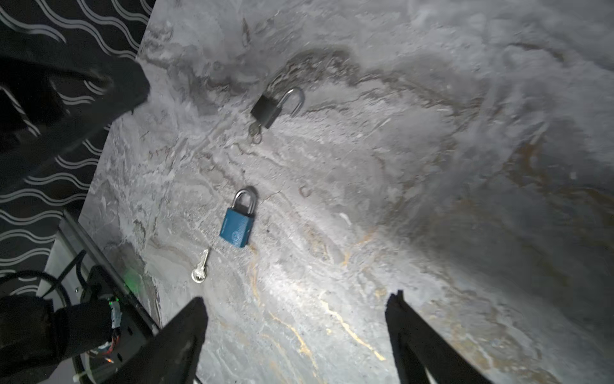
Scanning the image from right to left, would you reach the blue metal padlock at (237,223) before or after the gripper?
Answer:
after
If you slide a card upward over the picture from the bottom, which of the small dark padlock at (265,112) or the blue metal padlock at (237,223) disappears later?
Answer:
the small dark padlock
